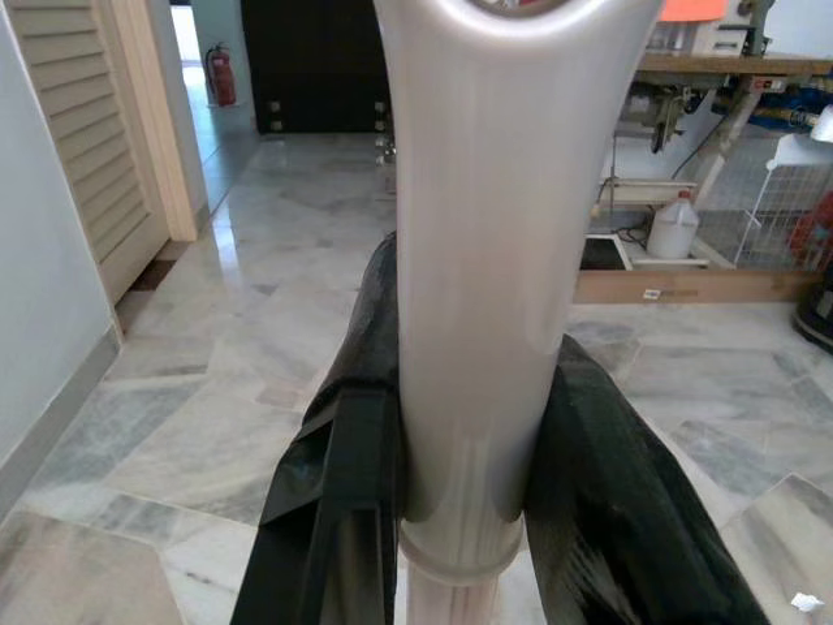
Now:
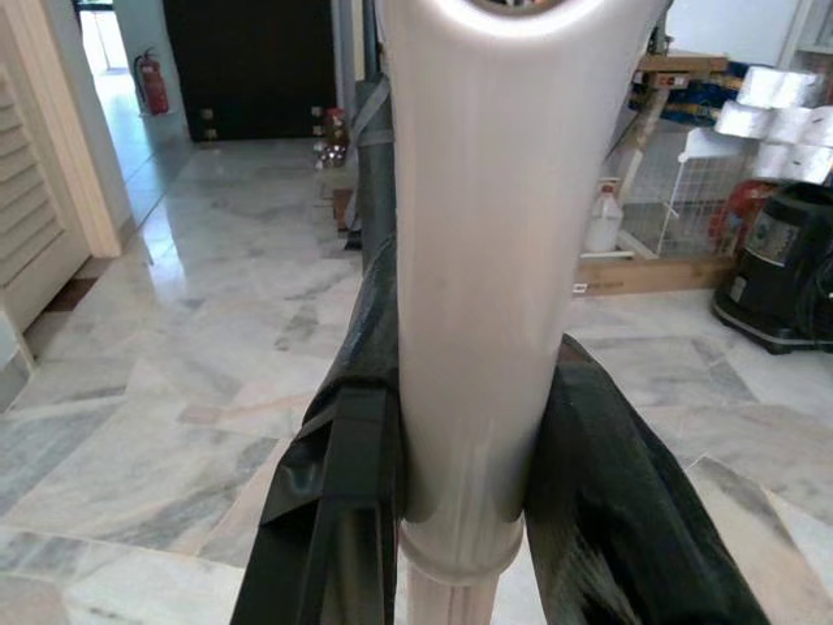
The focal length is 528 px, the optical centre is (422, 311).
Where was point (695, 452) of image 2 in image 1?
[782, 470]
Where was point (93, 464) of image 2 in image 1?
[180, 437]
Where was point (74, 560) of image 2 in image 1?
[169, 526]
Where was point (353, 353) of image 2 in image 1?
on the gripper
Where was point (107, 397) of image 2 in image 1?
[190, 375]
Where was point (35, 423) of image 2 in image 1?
[126, 395]
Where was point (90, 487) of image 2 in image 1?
[179, 459]
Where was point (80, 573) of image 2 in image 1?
[174, 538]
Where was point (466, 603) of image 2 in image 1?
on the gripper
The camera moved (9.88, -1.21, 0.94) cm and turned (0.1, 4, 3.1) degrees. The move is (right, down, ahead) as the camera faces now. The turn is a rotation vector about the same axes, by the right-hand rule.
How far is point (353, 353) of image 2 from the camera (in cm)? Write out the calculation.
Same point in image 1: it moves with the camera, so can't triangulate
Estimated depth ≈ 7.6 cm
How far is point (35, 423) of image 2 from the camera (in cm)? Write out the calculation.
Same point in image 1: (126, 395)
Lens distortion: small
Without the rotation = (126, 395) rotated by (-0.1, -4, -3.1) degrees = (81, 417)
Shift in x = 81 − 35 = 46 px
Pixels from centre = 81 − 422 = -341 px
Depth = (focal length × move right − pixels from centre × move ahead) ÷ shift = (528 × 9.88 − (-341) × 0.94) ÷ 46 = (5216.64 − (-320.54)) ÷ 46 = 5537.18 ÷ 46 = 120.4 cm
